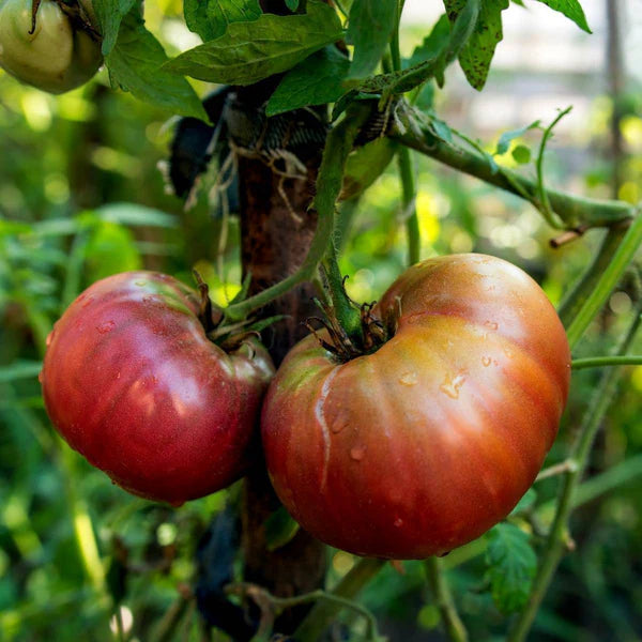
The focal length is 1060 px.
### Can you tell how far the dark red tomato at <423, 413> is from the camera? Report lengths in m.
About 0.284 m.

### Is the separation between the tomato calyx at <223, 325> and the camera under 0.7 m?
Yes.

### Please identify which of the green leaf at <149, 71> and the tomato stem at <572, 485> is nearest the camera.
The green leaf.

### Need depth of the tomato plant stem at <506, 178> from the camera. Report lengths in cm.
About 37.2 cm.

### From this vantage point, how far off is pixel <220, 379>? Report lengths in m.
About 0.322 m.

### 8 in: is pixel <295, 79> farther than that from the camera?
Yes.

